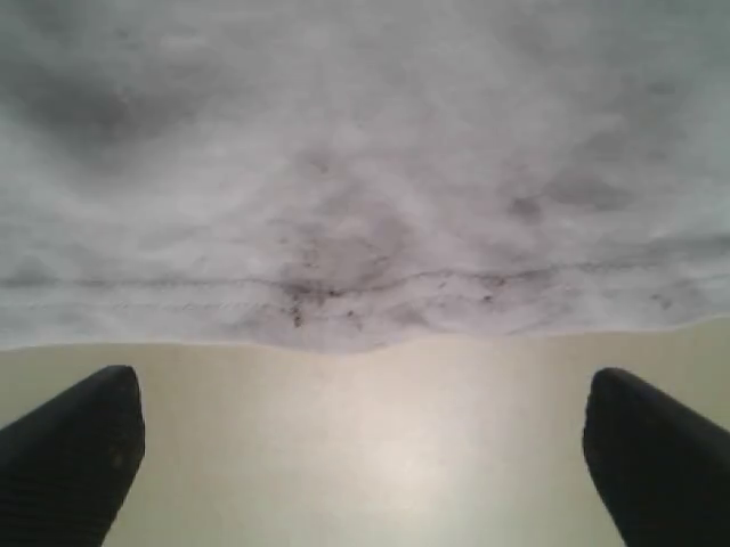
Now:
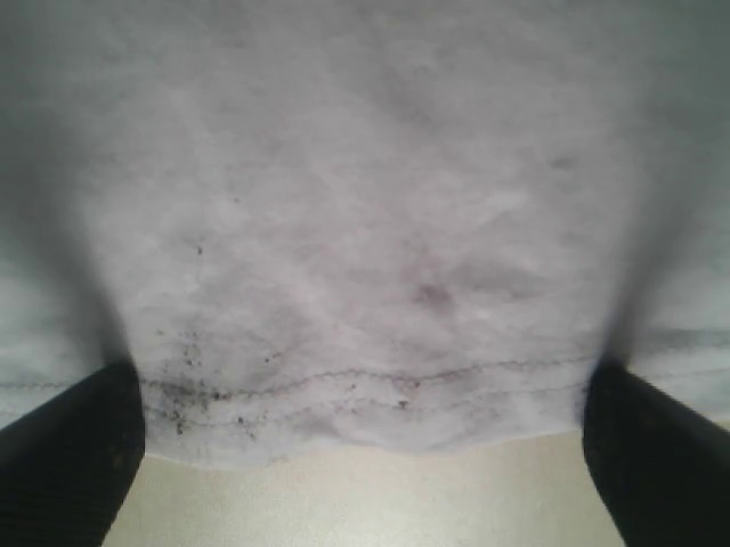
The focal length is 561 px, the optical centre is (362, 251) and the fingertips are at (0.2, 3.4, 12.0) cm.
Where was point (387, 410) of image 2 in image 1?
[473, 304]
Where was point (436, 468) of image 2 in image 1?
[509, 351]
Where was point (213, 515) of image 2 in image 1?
[316, 389]
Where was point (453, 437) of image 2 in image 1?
[528, 325]
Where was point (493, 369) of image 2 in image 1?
[569, 270]
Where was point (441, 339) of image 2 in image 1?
[527, 244]
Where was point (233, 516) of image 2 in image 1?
[331, 389]
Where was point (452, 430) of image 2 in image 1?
[527, 320]
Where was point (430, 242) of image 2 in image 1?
[527, 161]
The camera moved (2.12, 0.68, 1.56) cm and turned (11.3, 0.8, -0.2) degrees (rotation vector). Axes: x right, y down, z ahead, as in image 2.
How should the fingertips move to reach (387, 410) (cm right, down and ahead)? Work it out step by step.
Match in image 1: (473, 304)
Lens distortion: small
With the camera's turn undone = (473, 304) rotated by (-11.3, -0.8, 0.2) degrees = (469, 419)
Shift in x = 469 − 387 = 82 px
Pixels from centre = 469 − 362 = 107 px
Depth = (focal length × move right − pixels from centre × move ahead) ÷ shift = (561 × 2.12 − 107 × 1.56) ÷ 82 = (1189.32 − 166.92) ÷ 82 = 1022.4 ÷ 82 = 12.5 cm
Right of the camera = (x − centre x) × depth ÷ focal length = (387 − 362) × 12.5 ÷ 561 = 0.6 cm
Down from the camera = (y − centre y) × depth ÷ focal length = (410 − 251) × 12.5 ÷ 561 = 3.5 cm
Offset = (right, down, depth) − fingertips = (0.6, 3.5, 12.5) − (0.2, 3.4, 12.0) = (0.4, 0.1, 0.5) cm
Is that point where the fingertips would close? yes
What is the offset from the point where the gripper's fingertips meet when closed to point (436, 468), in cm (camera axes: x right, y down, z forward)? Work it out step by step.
Match in image 1: (509, 351)
Lens distortion: small
With the camera's turn undone = (509, 351) rotated by (-11.3, -0.8, 0.2) degrees = (508, 471)
Shift in x = 508 − 436 = 72 px
Pixels from centre = 508 − 362 = 146 px
Depth = (focal length × move right − pixels from centre × move ahead) ÷ shift = (561 × 2.12 − 146 × 1.56) ÷ 72 = (1189.32 − 227.76) ÷ 72 = 961.56 ÷ 72 = 13.4 cm
Right of the camera = (x − centre x) × depth ÷ focal length = (436 − 362) × 13.4 ÷ 561 = 1.8 cm
Down from the camera = (y − centre y) × depth ÷ focal length = (468 − 251) × 13.4 ÷ 561 = 5.2 cm
Offset = (right, down, depth) − fingertips = (1.8, 5.2, 13.4) − (0.2, 3.4, 12.0) = (1.6, 1.8, 1.4) cm
Is that point where the fingertips would close? no
